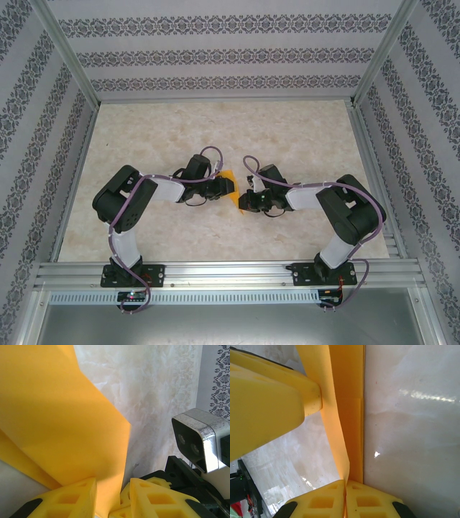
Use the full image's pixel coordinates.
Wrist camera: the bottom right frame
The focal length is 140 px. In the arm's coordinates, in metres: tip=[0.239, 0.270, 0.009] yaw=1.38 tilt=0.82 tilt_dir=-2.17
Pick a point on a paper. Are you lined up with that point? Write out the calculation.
Paper: pixel (345, 381)
Where the gripper would land if it went straight down: (347, 485)
Offset right in the image ≈ 0.009 m
Offset up in the image ≈ 0.064 m
Image right, in the arm's axes = (cos(yaw), sin(yaw)) = (cos(1.38), sin(1.38)) = (0.190, 0.982)
Image up, in the arm's axes = (-sin(yaw), cos(yaw)) = (-0.982, 0.190)
Move = offset right × image right + offset up × image up = 0.009 × (0.190, 0.982) + 0.064 × (-0.982, 0.190) = (-0.061, 0.021) m
Target = tip + move = (0.239, 0.270) + (-0.061, 0.021) = (0.178, 0.291) m
Distance to move = √((-0.061)² + 0.021²) = 0.065 m
Lined up (within 0.02 m)? 0.065 ≥ 0.02, so no
